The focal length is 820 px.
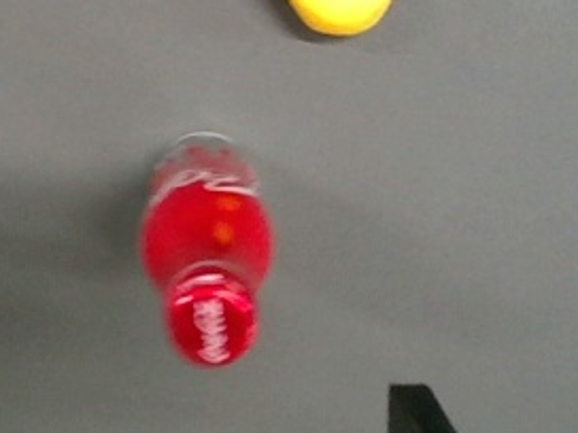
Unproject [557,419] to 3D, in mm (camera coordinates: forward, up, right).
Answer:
(487, -110, 146)

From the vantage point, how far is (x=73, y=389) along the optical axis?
439 millimetres

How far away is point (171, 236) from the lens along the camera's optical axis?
279 millimetres

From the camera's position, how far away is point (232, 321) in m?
0.239

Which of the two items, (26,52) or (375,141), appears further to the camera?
(375,141)

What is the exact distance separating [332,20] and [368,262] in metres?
0.135

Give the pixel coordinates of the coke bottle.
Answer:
(209, 257)

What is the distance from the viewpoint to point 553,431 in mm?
489

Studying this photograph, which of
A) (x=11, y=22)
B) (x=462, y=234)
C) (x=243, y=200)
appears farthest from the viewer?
(x=462, y=234)

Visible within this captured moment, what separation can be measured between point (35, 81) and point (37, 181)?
51mm

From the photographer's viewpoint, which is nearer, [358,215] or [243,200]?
[243,200]

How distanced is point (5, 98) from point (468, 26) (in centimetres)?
23.7

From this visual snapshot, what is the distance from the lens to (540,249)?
1.506ft

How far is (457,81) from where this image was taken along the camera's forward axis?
42.7 cm

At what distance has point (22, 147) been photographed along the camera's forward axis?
0.401 meters

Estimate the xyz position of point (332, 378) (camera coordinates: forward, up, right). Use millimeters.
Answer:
(460, -86, 22)

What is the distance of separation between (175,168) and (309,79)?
0.100 metres

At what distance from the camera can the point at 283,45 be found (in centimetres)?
40.8
